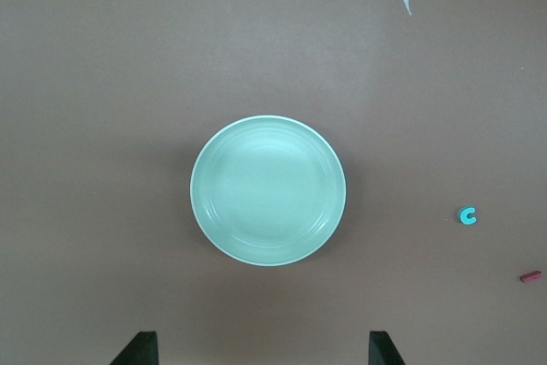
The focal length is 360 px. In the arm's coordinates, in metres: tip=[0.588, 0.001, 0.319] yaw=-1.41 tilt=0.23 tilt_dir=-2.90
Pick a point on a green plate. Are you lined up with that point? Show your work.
Green plate: pixel (268, 181)
Where the gripper would land: (273, 176)
Gap right in the picture ~ -0.006 m
Gap up in the picture ~ -0.007 m
Picture right, in the arm's axes = (cos(yaw), sin(yaw)) = (cos(-1.41), sin(-1.41)) = (0.160, -0.987)
Picture up, in the arm's axes = (-sin(yaw), cos(yaw)) = (0.987, 0.160)
Move = gap right * picture right + gap up * picture up = -0.006 * (0.160, -0.987) + (-0.007) * (0.987, 0.160) = (-0.008, 0.005) m
New position = tip + move = (0.588, 0.001) + (-0.008, 0.005) = (0.580, 0.006) m
Distance to move = sqrt((-0.008)**2 + 0.005**2) = 0.009 m
Lined up (within 0.02 m)? 0.009 < 0.02, so yes
